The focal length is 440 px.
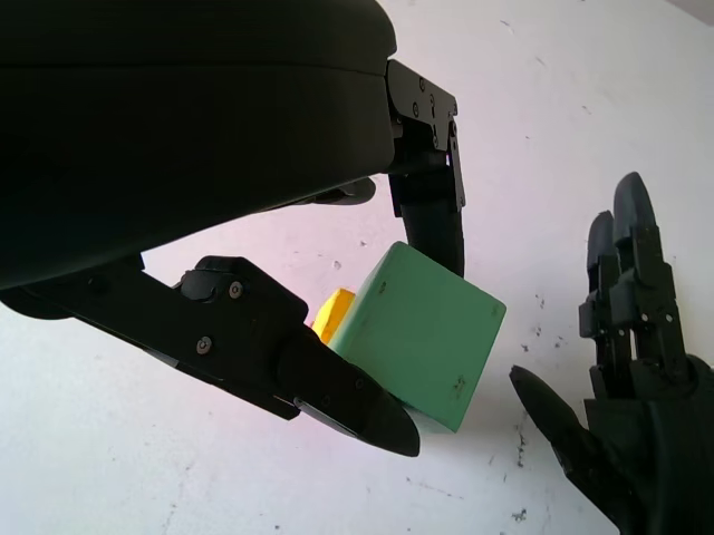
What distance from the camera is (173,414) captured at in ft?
0.84

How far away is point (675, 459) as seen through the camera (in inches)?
6.81

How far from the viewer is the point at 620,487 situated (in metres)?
0.18

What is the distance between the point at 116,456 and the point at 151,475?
2.2cm

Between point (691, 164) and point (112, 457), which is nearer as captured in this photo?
point (112, 457)

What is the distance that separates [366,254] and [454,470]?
157 mm

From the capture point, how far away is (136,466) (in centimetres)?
24.5

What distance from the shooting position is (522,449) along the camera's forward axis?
300mm

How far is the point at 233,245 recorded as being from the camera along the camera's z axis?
0.29m

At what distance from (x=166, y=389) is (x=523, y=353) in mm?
246

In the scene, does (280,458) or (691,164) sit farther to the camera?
(691,164)

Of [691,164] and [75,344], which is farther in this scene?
[691,164]

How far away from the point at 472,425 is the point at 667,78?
42.5cm

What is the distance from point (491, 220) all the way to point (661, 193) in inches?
7.46

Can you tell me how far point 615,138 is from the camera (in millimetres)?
414

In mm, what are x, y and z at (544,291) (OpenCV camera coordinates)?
(149, 22, 346)

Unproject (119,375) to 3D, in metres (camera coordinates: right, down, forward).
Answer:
(-0.140, 0.066, 0.256)

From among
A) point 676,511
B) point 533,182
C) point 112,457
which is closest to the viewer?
point 676,511

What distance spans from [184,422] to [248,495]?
0.185 feet

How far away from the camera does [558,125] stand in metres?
0.40

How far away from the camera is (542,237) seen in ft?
1.18

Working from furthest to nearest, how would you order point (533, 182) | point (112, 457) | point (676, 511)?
point (533, 182) > point (112, 457) > point (676, 511)

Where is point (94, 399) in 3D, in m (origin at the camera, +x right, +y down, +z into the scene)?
(-0.151, 0.078, 0.250)
